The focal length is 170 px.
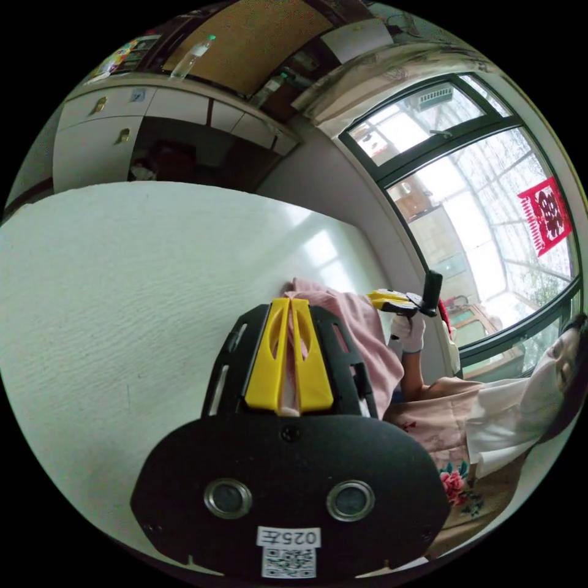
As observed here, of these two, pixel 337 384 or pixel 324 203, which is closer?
pixel 337 384

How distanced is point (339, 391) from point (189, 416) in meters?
0.114

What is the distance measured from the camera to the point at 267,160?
0.847m

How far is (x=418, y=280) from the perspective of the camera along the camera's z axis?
26.56 inches

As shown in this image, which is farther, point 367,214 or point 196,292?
point 367,214

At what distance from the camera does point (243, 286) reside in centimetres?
17.8

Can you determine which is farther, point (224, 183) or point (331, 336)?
point (224, 183)

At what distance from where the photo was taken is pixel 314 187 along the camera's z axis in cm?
81.2

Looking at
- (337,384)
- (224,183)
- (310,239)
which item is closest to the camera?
(337,384)

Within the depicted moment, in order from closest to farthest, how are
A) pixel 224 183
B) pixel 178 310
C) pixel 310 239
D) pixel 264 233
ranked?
pixel 178 310
pixel 264 233
pixel 310 239
pixel 224 183

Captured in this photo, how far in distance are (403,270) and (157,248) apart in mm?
855

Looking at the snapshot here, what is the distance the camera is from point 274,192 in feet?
3.151

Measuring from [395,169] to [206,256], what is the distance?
118.5cm

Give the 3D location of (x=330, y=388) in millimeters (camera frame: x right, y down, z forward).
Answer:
(14, 37, 66)

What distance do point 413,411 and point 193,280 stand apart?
1.832 feet

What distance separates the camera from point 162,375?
94 millimetres

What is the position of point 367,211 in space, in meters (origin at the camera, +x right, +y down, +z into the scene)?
(0.337, -0.421, 0.709)

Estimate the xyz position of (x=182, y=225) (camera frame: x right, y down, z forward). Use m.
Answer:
(-0.121, -0.079, 0.148)

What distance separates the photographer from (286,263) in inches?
9.67

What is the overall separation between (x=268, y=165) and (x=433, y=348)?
56.55 inches

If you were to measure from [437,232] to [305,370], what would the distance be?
4.063 feet

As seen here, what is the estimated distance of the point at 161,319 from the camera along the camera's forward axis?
10.9 centimetres

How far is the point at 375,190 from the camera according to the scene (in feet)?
2.140
